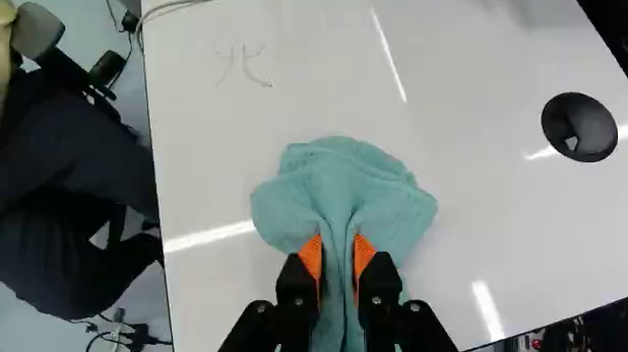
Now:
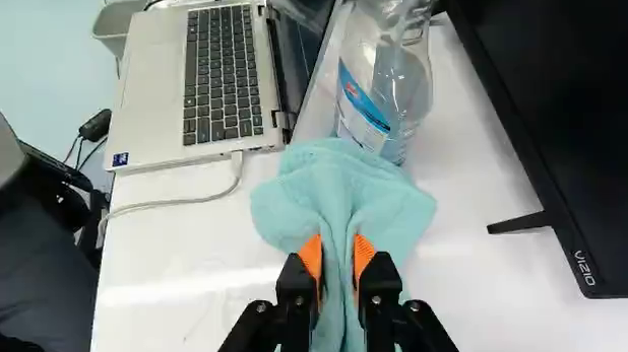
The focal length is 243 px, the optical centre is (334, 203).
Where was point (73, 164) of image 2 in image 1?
hidden
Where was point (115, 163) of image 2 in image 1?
out of view
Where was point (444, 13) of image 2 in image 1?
out of view
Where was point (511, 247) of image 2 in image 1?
out of view
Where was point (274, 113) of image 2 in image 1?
out of view
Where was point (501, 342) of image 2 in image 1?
[465, 58]
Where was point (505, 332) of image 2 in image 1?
[468, 52]
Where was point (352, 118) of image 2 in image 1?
out of view
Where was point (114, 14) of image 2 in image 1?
out of view
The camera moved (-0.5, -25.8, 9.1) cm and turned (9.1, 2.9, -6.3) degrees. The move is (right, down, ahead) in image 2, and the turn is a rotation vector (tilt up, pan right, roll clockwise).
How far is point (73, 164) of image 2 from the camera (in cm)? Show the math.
Match in image 1: hidden, so can't triangulate
Depth by eye ≈ 116.7 cm
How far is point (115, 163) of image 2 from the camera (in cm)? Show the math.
Match in image 1: out of view, so can't triangulate
Depth by eye ≈ 29.5 cm
